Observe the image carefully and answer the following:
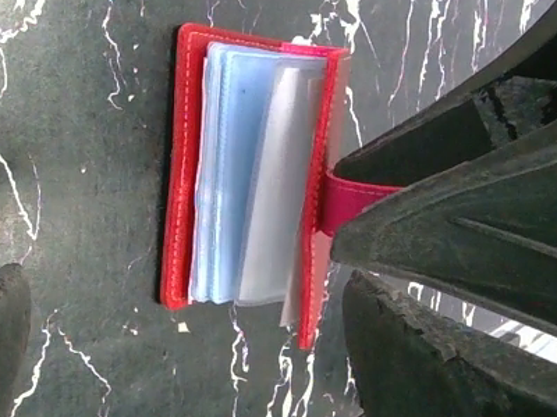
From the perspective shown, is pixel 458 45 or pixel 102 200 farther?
pixel 458 45

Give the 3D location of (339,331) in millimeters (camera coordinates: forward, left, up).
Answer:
(339, -32, -68)

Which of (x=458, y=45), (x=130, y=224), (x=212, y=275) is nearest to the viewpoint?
(x=130, y=224)

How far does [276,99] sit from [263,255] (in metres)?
0.06

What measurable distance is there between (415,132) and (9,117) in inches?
5.14

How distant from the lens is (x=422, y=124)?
0.21 metres

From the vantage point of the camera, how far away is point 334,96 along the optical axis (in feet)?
0.68

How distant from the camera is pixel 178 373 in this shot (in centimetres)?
24.0

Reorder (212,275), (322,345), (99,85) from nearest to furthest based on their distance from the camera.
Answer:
(99,85) < (212,275) < (322,345)

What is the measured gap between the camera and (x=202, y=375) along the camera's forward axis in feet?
0.83

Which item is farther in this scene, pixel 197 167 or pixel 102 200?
pixel 197 167

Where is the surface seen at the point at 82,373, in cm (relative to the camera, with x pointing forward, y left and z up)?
(20.0, 6.7, -5.7)

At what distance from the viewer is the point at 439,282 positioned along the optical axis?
187 millimetres

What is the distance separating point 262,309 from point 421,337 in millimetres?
180

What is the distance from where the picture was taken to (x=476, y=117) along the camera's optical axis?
0.20 m

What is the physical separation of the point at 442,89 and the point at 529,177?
0.748 ft

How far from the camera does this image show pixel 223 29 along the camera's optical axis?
0.724 ft

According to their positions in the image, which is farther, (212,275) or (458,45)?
(458,45)

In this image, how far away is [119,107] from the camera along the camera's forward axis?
0.19 m

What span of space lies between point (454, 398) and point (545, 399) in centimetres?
1.9

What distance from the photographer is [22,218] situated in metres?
0.17

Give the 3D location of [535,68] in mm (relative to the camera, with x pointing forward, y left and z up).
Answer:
(198, -78, 43)

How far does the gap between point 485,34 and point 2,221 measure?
0.36 meters
